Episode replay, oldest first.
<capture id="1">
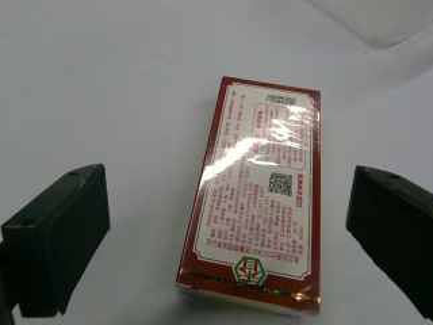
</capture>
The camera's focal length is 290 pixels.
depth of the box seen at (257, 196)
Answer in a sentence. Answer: The camera is 13.7 centimetres from the box seen at (257, 196).
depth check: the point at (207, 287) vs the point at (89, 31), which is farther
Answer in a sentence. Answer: The point at (89, 31) is more distant.
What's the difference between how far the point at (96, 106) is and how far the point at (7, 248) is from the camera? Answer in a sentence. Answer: That's about 13.0 centimetres.
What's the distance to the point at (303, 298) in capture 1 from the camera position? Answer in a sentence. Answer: The camera is 11.8 centimetres from the point at (303, 298) in capture 1.
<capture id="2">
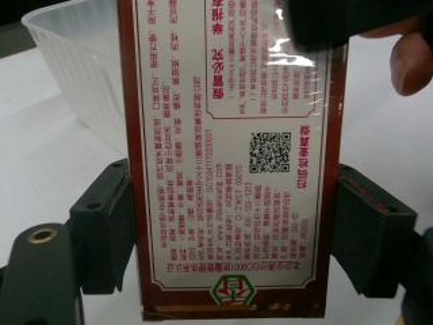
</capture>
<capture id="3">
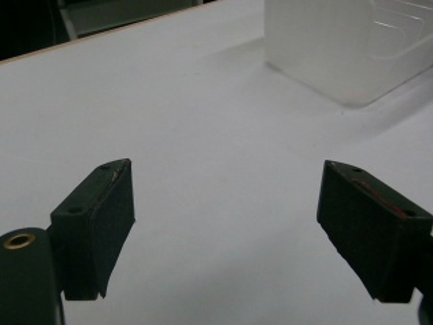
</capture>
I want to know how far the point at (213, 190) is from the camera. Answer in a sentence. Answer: I'd say 20.6 centimetres.
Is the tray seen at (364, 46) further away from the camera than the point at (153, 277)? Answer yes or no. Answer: yes
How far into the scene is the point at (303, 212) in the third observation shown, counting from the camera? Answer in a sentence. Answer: I'd say 19.2 centimetres.
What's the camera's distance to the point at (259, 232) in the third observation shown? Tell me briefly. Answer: Estimated at 18.2 centimetres.
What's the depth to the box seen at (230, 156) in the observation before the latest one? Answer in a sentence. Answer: It's roughly 8.0 centimetres from the lens.
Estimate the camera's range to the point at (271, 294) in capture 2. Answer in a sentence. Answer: It's about 8.7 centimetres away.
